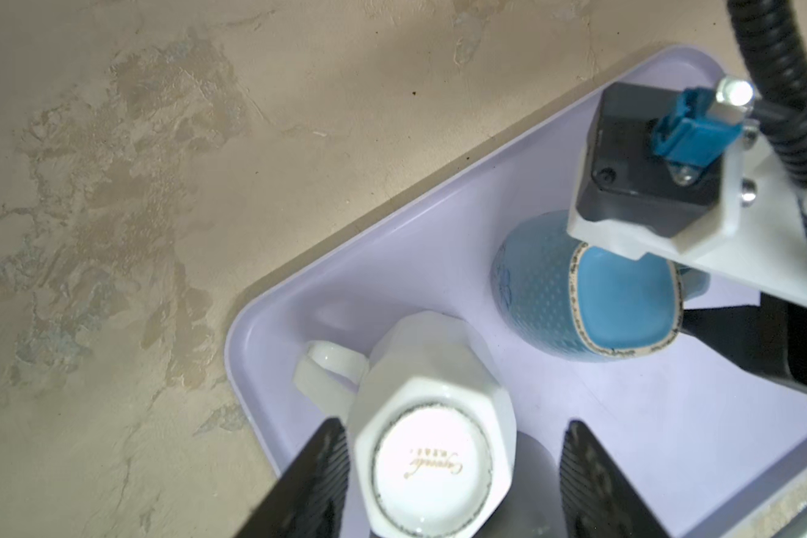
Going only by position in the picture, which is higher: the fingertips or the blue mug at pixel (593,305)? The blue mug at pixel (593,305)
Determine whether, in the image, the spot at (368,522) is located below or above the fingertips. Below
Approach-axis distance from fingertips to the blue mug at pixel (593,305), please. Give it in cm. 7.8
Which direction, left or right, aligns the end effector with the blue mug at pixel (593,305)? right
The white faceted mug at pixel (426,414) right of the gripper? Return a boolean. False
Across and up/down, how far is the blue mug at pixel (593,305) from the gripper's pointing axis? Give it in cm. 5.6 to the right, 2.5 down
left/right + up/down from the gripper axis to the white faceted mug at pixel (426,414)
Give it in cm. 1.3 to the left, 4.3 down
